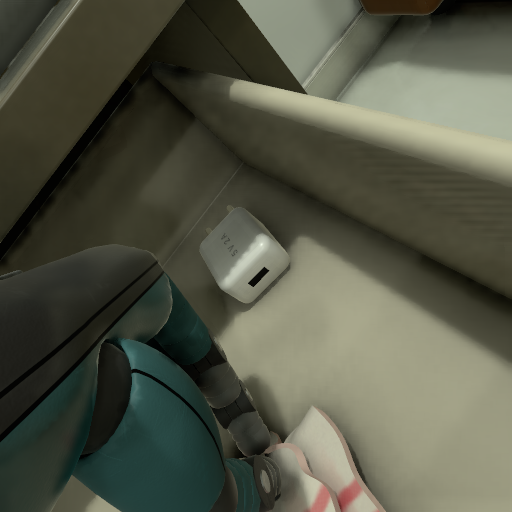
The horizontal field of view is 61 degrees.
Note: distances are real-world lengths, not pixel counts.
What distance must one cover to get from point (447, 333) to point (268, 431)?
3.12 inches

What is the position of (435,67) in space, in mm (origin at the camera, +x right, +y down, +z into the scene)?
(252, -265, 610)

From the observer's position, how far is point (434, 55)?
0.622 metres

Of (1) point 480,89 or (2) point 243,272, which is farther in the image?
(1) point 480,89

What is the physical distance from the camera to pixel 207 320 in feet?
0.813

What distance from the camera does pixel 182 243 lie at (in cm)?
30.0

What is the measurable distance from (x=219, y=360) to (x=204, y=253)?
3.40 inches

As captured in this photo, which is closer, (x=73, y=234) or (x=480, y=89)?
(x=73, y=234)

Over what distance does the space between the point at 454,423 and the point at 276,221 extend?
0.140 m

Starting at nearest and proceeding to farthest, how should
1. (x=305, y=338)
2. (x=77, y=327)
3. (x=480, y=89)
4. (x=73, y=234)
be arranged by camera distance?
1. (x=77, y=327)
2. (x=305, y=338)
3. (x=73, y=234)
4. (x=480, y=89)

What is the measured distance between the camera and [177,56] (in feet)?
0.849

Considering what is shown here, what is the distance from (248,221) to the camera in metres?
0.228

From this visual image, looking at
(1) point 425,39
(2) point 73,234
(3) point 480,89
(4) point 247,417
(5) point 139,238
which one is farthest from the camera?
(1) point 425,39

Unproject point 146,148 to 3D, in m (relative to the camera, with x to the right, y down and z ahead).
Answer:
(-0.066, -0.065, 0.261)

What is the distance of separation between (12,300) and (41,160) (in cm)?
9.1

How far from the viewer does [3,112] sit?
13.6cm

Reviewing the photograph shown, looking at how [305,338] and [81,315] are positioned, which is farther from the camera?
[305,338]

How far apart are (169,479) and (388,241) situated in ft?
0.470

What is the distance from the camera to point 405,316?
176 millimetres

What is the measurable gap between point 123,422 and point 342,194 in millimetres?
136

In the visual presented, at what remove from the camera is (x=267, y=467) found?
14.9 centimetres

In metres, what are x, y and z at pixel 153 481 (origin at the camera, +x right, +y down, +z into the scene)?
(-0.021, 0.046, 0.088)

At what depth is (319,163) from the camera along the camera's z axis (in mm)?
169
